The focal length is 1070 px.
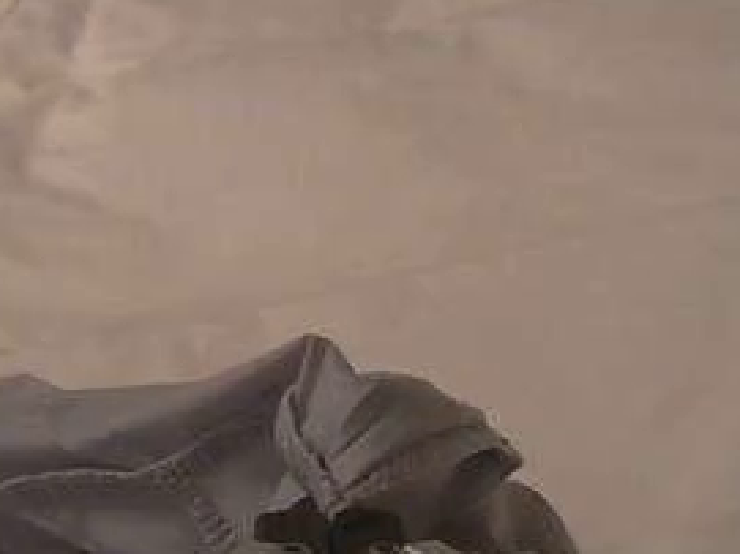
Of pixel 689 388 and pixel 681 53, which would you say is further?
pixel 681 53

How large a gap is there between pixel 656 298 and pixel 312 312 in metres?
0.158

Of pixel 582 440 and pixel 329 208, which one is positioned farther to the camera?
pixel 329 208

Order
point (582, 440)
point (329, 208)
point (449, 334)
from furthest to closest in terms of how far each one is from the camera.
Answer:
point (329, 208), point (449, 334), point (582, 440)

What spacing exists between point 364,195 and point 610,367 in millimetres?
199

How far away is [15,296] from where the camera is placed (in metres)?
0.579

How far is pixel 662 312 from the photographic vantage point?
1.556ft

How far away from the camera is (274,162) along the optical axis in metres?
0.651

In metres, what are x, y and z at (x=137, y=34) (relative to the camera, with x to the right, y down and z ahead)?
(-0.193, -0.202, 0.876)

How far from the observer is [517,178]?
58.5 cm

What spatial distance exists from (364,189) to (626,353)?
202mm

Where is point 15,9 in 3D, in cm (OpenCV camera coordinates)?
(-33.9, -25.6, 99.3)

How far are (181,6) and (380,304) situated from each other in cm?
49.4

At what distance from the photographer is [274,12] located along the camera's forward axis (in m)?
0.870

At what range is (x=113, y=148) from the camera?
705 mm

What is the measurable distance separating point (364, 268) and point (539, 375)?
0.405 feet

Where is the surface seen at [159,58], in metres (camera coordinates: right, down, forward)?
(-0.163, -0.169, 0.817)

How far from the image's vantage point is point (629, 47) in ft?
2.264

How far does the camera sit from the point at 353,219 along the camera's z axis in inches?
22.96

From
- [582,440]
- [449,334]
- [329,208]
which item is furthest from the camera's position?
[329,208]

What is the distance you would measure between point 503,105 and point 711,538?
1.123ft

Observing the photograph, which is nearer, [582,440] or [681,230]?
[582,440]

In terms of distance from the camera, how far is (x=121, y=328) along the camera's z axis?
0.538 meters
